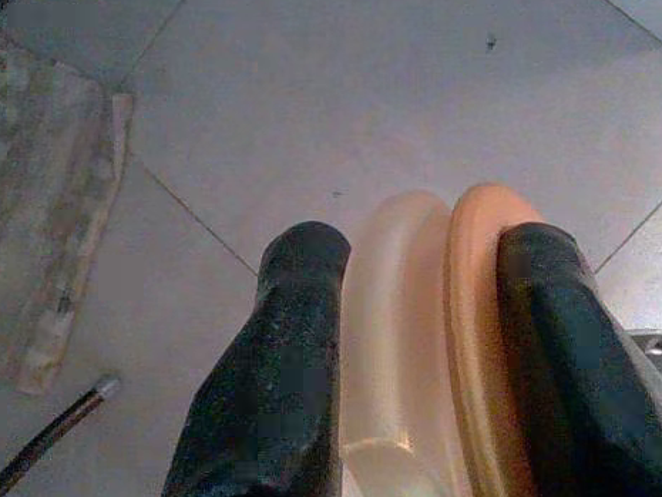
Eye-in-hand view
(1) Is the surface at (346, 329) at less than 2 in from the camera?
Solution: No.
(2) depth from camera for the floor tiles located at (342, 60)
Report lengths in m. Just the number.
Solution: 0.680
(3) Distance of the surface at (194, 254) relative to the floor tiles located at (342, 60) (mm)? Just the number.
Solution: 305
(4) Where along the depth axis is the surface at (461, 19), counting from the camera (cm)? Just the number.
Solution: 63.5
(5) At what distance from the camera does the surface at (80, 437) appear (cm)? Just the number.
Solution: 82.2
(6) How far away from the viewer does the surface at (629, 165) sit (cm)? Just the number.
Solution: 58.9
